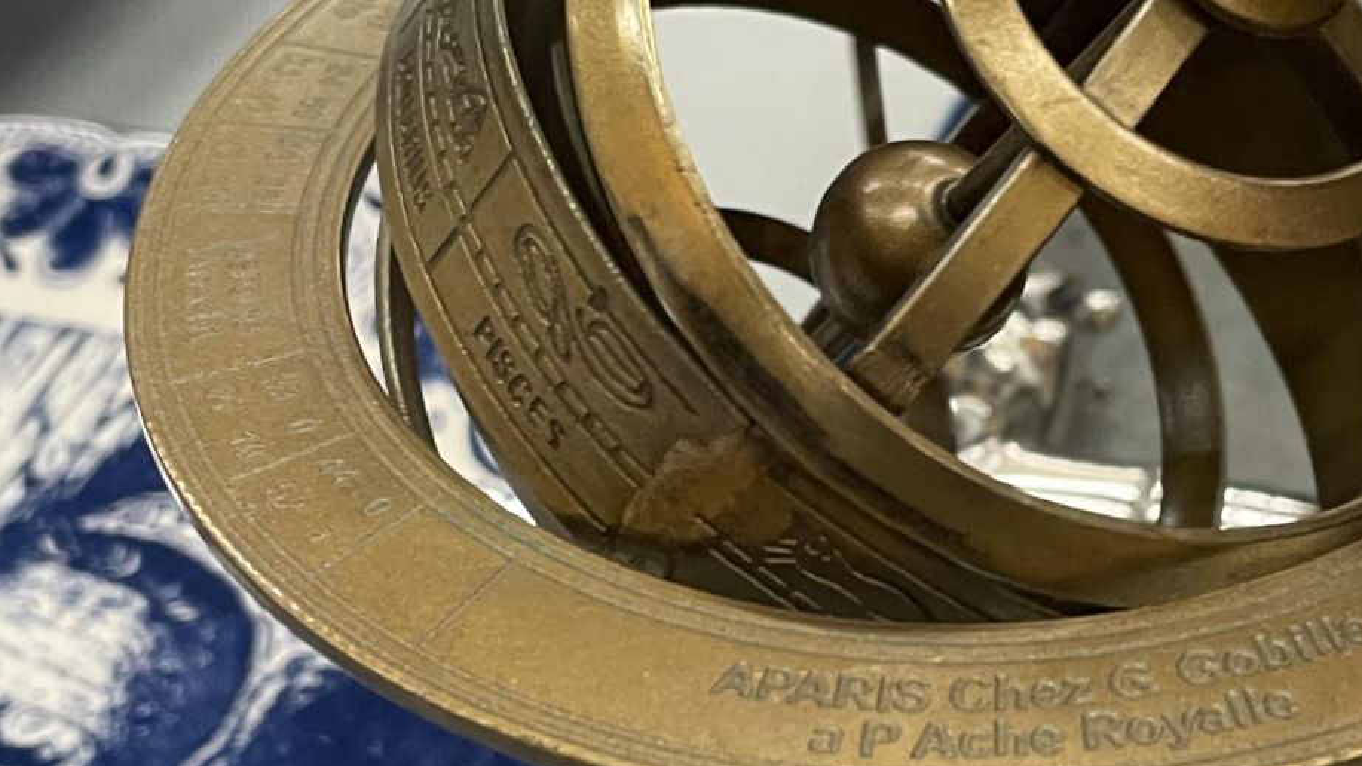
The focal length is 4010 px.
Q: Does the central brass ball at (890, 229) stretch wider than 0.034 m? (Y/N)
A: N
